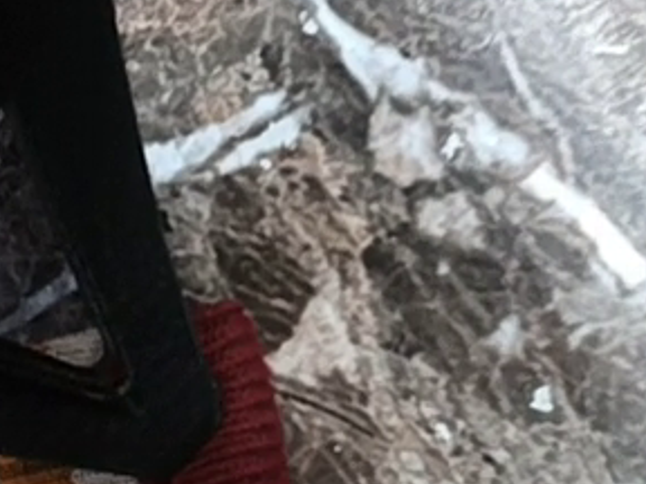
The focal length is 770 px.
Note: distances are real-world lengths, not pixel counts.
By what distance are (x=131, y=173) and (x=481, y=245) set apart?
5.7 centimetres

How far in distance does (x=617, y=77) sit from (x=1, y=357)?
0.328ft

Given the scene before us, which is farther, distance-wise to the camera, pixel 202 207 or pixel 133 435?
pixel 202 207

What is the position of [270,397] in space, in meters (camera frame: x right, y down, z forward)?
(-0.008, 0.024, 0.118)

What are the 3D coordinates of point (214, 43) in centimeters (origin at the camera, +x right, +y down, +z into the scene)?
(-1.8, -3.4, 12.7)

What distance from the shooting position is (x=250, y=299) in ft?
0.402

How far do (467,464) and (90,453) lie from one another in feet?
0.185

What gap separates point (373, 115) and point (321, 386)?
4.4 centimetres

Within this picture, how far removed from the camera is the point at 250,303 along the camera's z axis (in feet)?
0.402

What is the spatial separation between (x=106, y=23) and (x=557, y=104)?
0.073 m

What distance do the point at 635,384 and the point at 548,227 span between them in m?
0.028

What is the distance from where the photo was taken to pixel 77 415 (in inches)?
3.72

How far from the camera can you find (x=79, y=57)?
0.234 ft

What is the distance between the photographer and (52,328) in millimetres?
129

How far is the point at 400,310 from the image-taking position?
0.388ft

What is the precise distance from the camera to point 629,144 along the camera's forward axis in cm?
11.3

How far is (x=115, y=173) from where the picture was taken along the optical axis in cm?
8.2

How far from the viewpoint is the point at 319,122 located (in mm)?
123

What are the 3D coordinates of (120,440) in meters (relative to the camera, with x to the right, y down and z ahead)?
(-0.028, 0.027, 0.101)

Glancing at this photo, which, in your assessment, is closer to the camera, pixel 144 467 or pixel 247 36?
pixel 144 467
